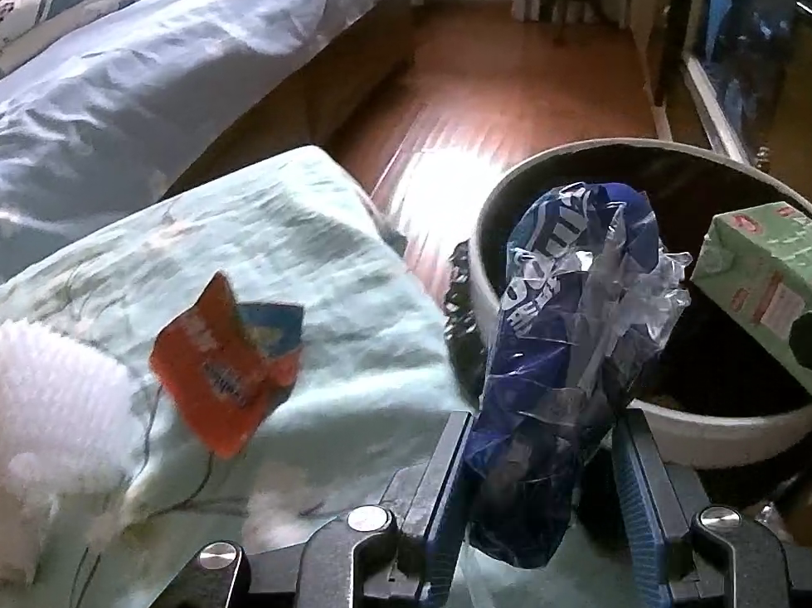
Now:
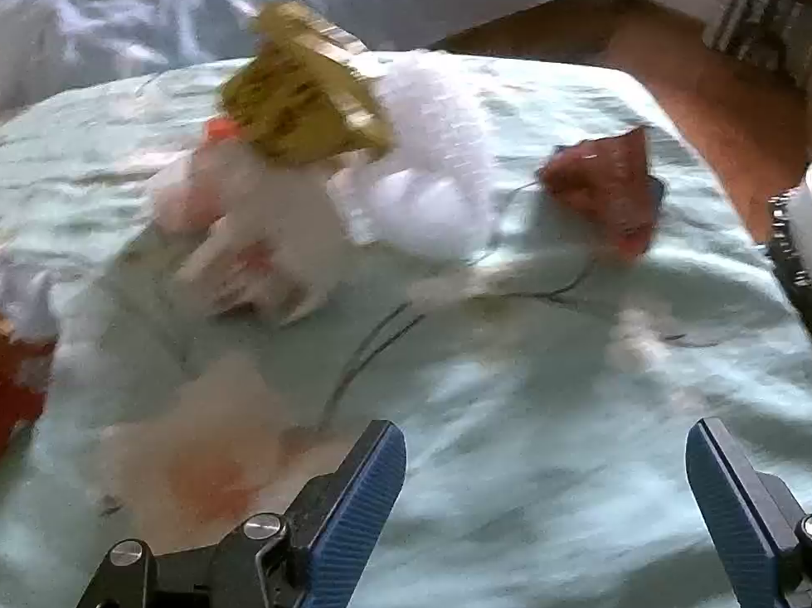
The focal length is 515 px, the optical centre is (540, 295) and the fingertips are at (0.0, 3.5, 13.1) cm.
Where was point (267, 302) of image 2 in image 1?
[8, 576]
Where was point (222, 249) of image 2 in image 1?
out of view
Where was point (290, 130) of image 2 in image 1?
out of view
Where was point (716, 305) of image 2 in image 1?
[355, 451]
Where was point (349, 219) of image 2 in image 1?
[24, 491]
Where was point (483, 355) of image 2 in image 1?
[146, 581]
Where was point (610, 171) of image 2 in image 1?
[196, 350]
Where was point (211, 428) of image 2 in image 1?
out of view
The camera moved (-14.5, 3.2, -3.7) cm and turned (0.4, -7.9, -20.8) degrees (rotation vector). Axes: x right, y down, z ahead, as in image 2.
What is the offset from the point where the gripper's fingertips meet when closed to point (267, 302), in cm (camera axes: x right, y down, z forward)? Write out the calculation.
Same point in image 1: (8, 576)
Lens distortion: too large to triangulate
Depth by eye ≈ 16.8 cm
Right of the camera ≈ -9.9 cm
Down from the camera ≈ 0.2 cm
Offset = (right, down, depth) - fingertips = (-9.9, 0.2, 16.8) - (0.0, 3.5, 13.1) = (-9.9, -3.3, 3.7) cm
Between the fingers? no
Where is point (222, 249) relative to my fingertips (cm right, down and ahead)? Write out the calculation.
Same point in image 1: out of view, so can't triangulate
Depth by eye ≈ 15.9 cm
Right of the camera ≈ -11.4 cm
Down from the camera ≈ -1.6 cm
Offset = (right, down, depth) - fingertips = (-11.4, -1.6, 15.9) - (0.0, 3.5, 13.1) = (-11.4, -5.1, 2.8) cm
Between the fingers? no
